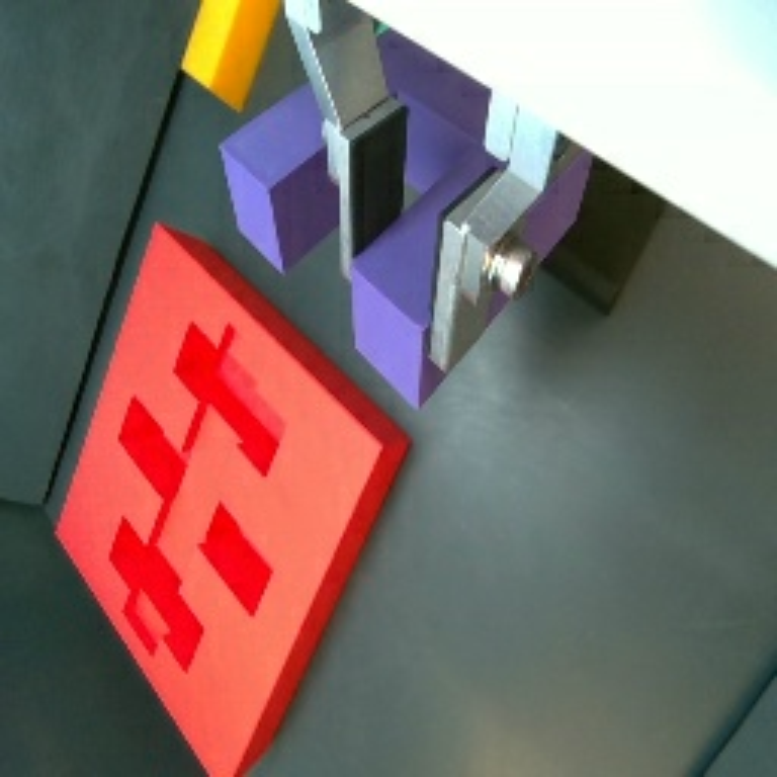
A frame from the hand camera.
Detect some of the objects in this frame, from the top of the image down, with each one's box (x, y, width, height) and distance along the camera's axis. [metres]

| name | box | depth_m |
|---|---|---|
| yellow block | [182, 0, 97, 109] | 0.366 |
| red board with slots | [58, 228, 352, 549] | 0.338 |

